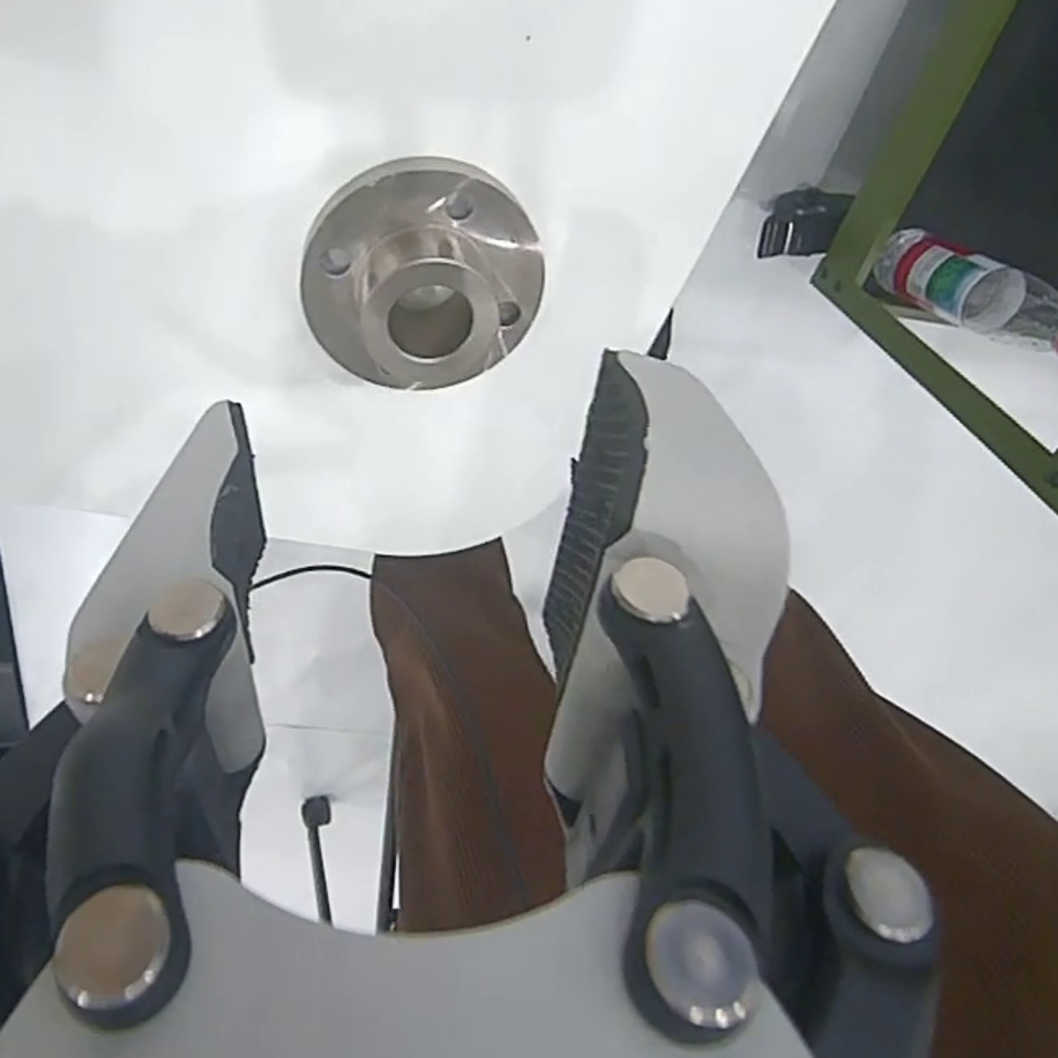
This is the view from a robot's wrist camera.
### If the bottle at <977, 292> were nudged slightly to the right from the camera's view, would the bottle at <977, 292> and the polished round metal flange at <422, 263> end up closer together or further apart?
further apart

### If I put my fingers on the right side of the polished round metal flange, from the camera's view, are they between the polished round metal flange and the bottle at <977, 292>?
yes

